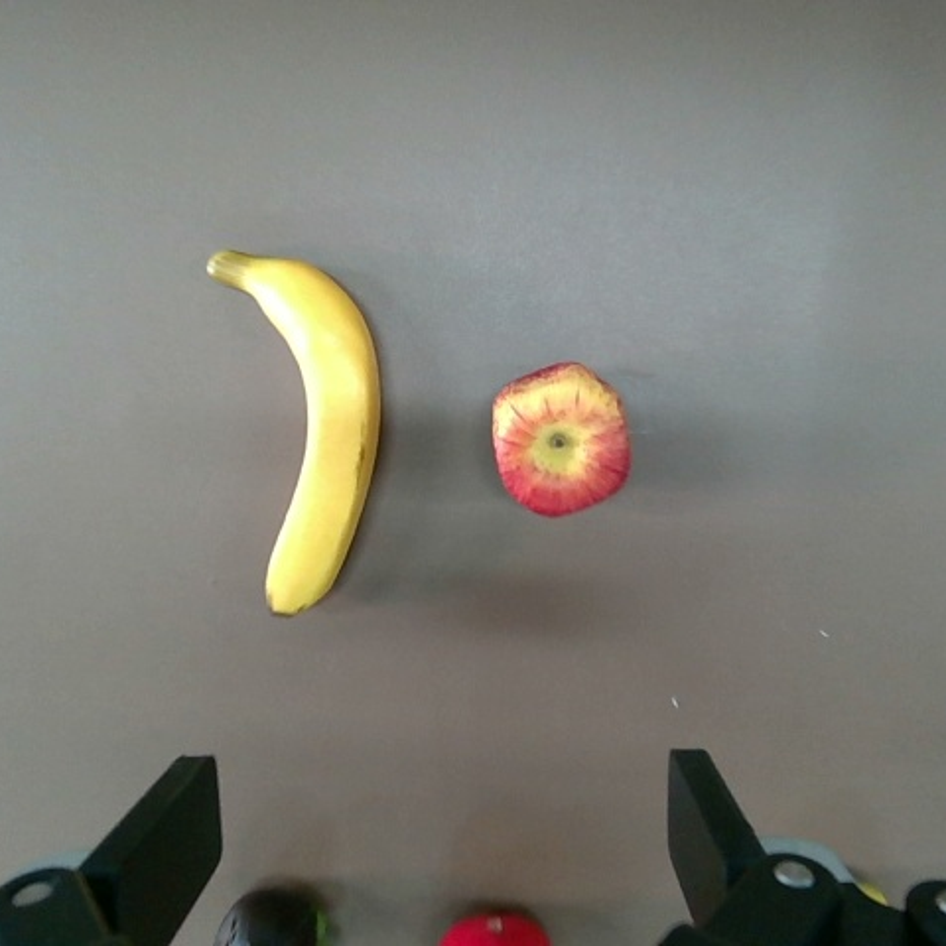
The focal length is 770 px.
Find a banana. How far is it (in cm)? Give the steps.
Position in the image: (326, 334)
Edge pixels: (282, 260), (338, 572)
Size in the image = sqrt((338 - 282)^2 + (572 - 260)^2) = 317 px
Physical size: about 16.1 cm
Depth = focal length * physical size / size in the image = 770 * 16.1 / 317 = 39.1 cm
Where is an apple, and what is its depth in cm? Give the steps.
Position in the image: (558, 422)
Edge pixels: (543, 369), (578, 509)
Size in the image = sqrt((578 - 543)^2 + (509 - 369)^2) = 144 px
Physical size: about 6.7 cm
Depth = focal length * physical size / size in the image = 770 * 6.7 / 144 = 35.8 cm
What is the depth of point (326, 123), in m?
0.382
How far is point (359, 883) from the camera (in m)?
0.461
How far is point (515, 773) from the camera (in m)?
0.441
